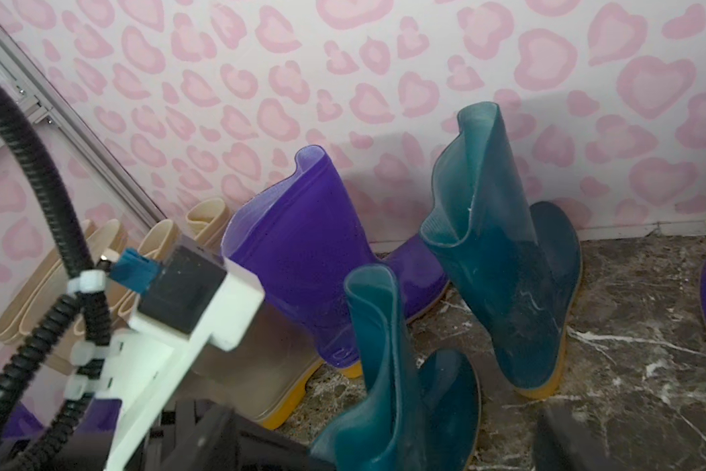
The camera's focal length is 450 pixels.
Prompt: With the purple boot at x=294, y=235 as the goal, is the required motion of the teal boot at x=505, y=246 to the left or to the right in the image?
[a] left
[b] right
Response: a

Prompt: Is it true that advancing the gripper 70 centimetres would make its fingertips overshoot the purple boot at x=294, y=235?
[a] No
[b] Yes
Response: b

Prompt: Would a 60 centimetres advance along the gripper axis leave the fingertips short of the level of the teal boot at x=505, y=246?
[a] No
[b] Yes
Response: a

